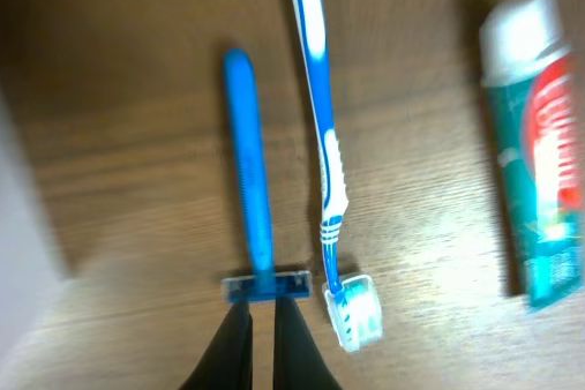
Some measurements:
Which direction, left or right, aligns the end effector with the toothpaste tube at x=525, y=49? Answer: Right.
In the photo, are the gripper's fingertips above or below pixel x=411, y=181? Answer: Below.
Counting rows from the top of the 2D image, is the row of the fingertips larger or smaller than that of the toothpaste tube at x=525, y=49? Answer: Larger.
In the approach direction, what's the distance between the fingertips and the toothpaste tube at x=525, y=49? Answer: Approx. 7cm.
